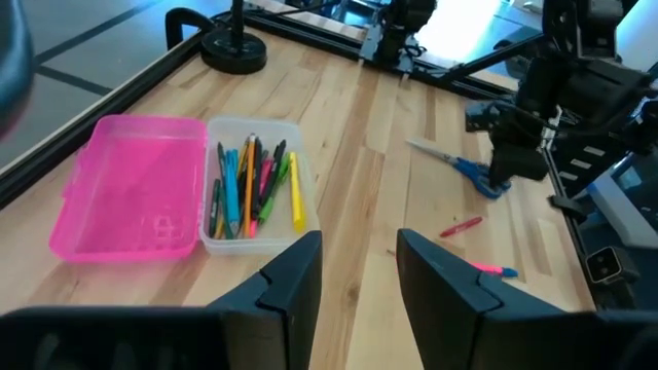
Question: Tell me how far into the scene the point at (362, 131) sits, measured from the camera.
Answer: approx. 23.3 inches

Question: What's the range from the camera to the point at (77, 19)?
Answer: approx. 86.2 inches

Question: Depth reading at the point at (213, 267)?
Answer: approx. 14.4 inches

